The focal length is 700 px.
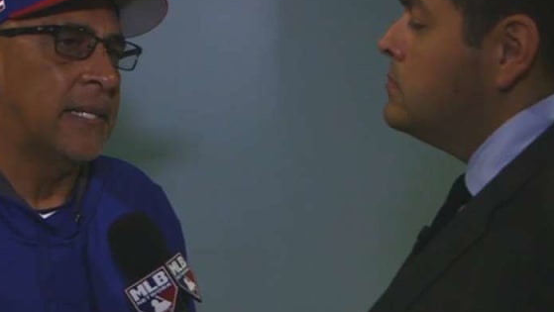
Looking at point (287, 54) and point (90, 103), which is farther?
point (287, 54)

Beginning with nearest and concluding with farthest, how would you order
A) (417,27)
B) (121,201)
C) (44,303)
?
(417,27), (44,303), (121,201)

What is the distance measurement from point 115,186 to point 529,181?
25.8 inches

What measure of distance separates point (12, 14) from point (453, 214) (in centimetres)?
63

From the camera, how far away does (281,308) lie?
4.87 feet

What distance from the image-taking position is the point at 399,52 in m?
0.80

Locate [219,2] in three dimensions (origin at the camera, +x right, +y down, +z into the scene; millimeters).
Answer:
(-118, -313, 1423)

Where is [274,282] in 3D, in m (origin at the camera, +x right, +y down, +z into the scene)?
(-0.01, 0.27, 1.48)

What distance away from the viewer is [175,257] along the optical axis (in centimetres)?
105

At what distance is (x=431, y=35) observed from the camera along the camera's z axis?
77cm

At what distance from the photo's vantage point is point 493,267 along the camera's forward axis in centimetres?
66

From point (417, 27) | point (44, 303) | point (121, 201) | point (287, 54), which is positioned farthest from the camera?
point (287, 54)

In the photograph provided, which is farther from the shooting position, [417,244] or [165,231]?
[165,231]

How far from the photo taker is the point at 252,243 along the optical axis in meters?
1.47

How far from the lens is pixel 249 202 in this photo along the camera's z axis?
1.46 meters

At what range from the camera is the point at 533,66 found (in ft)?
2.42

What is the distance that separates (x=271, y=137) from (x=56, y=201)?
1.77ft

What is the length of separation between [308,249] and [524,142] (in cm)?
78

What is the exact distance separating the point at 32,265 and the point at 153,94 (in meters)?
0.57

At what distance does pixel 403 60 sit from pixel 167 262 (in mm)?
455

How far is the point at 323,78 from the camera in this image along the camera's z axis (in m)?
1.46

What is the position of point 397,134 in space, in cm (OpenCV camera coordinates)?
(25, -5, 148)
